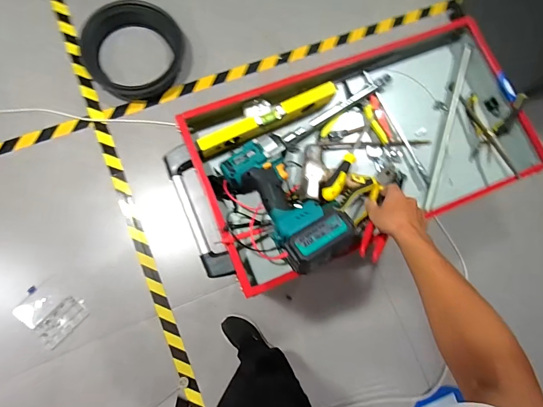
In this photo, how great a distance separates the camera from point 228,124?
65.5 cm

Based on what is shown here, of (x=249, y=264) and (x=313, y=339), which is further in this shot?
(x=313, y=339)

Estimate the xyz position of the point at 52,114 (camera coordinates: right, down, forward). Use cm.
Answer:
(-82.2, -33.5, 128.4)

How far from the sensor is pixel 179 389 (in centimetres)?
116.5

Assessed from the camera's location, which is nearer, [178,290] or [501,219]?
[178,290]

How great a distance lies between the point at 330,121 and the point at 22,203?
4.044ft

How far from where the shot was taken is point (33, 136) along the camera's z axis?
4.227 feet

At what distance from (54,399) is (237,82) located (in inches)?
52.58

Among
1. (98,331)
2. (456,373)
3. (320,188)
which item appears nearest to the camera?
(456,373)

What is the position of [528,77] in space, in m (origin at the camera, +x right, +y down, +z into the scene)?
(1.019, -0.501, 1.376)

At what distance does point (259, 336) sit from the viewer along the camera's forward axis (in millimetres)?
1215

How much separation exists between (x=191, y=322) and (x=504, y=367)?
3.557 ft

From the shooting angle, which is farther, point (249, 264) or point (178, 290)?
point (178, 290)

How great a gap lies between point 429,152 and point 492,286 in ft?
3.744

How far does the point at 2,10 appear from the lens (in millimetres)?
1272

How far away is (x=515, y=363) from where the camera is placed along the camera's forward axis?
31.2cm

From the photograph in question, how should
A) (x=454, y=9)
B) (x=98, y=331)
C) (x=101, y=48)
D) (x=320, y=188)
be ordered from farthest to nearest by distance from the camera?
(x=454, y=9)
(x=101, y=48)
(x=98, y=331)
(x=320, y=188)

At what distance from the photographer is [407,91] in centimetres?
75.2

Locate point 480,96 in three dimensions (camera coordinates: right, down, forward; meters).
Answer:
(0.459, -0.234, 0.759)

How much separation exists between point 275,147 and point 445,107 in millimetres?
384

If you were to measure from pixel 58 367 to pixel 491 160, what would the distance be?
56.54 inches

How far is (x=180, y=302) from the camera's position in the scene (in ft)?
4.080

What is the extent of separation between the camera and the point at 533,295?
1.583 m
